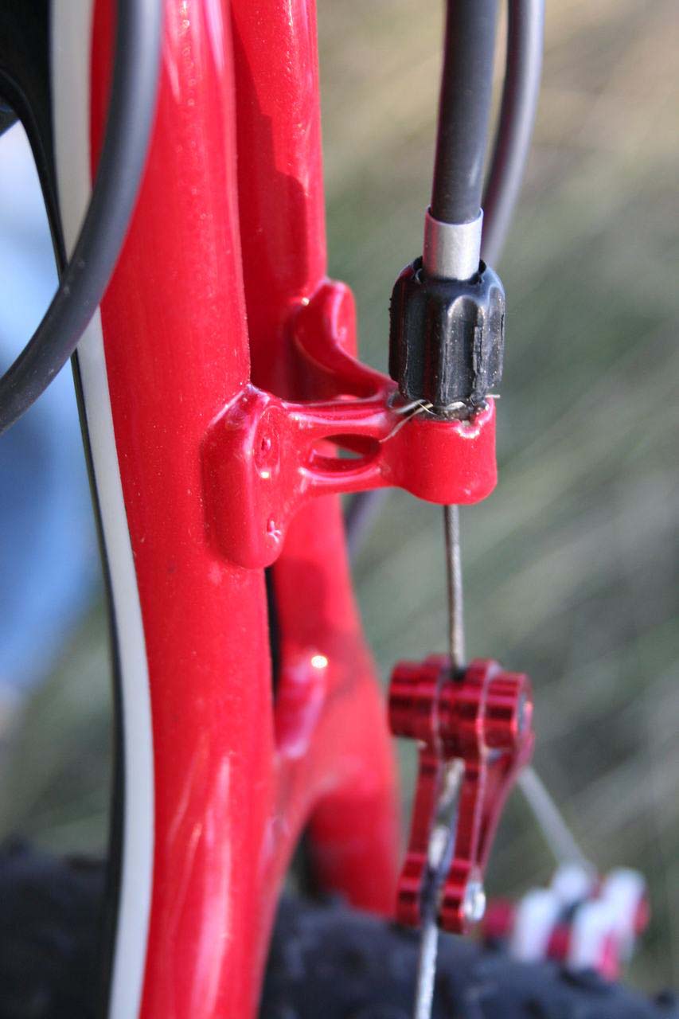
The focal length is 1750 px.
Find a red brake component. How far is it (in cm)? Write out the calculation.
Pixel: (323, 422)
Endpoints: (205, 471), (493, 401)
Size in pixels = sqrt((493 - 205)^2 + (471 - 401)^2) = 296 px
True size: about 3.0 cm
Distance from the camera = focal length * true size / size in pixels = 1750 * 3.0 / 296 = 17.7 cm
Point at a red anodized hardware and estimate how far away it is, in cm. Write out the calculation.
Pixel: (487, 770)
Endpoints: (445, 928), (475, 659)
Size in pixels = sqrt((475 - 445)^2 + (928 - 659)^2) = 271 px
True size: about 3.1 cm
Distance from the camera = focal length * true size / size in pixels = 1750 * 3.1 / 271 = 20.0 cm
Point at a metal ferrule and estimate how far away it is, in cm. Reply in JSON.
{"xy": [452, 247], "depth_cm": 16.0}
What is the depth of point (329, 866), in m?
0.267
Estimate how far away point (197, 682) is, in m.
0.185
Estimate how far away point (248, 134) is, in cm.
17.6
